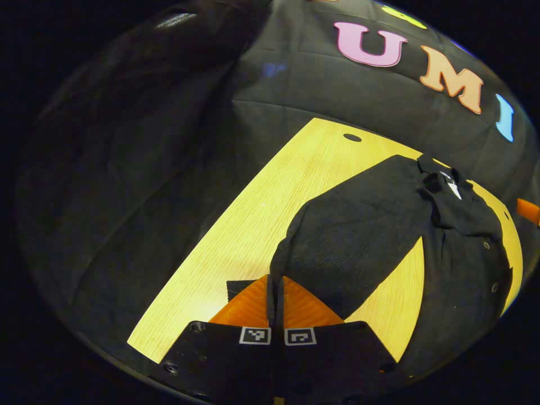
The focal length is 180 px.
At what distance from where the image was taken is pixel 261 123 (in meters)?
0.753

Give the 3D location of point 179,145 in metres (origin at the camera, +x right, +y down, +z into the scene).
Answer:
(-0.256, -0.180, 0.431)

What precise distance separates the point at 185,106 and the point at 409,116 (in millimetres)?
810

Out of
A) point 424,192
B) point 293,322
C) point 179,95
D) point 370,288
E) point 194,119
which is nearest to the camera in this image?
point 293,322

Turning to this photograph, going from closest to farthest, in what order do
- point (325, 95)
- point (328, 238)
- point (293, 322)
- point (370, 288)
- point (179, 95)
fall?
point (293, 322), point (370, 288), point (328, 238), point (179, 95), point (325, 95)

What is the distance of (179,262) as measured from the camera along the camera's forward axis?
0.554m

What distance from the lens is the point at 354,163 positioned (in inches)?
11.82

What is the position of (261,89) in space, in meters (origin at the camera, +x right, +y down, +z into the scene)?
(-0.046, -0.564, 0.634)

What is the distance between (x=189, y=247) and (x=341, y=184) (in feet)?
1.957

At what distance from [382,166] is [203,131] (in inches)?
21.14

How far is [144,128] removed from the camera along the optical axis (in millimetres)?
294

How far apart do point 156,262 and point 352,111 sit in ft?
3.132

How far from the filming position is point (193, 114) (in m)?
0.436

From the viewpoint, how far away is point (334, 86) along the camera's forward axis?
54.7 cm

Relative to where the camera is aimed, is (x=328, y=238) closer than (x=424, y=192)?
Yes

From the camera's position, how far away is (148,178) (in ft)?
1.182

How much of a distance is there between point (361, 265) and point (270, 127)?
0.774 meters

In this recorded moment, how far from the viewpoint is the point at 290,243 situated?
168mm

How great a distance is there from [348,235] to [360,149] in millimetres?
288

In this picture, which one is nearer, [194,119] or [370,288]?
[370,288]

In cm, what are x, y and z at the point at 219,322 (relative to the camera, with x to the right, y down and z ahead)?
(-2.9, 7.4, 7.3)

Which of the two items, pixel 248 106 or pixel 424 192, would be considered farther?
pixel 248 106

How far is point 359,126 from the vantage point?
2.022 ft
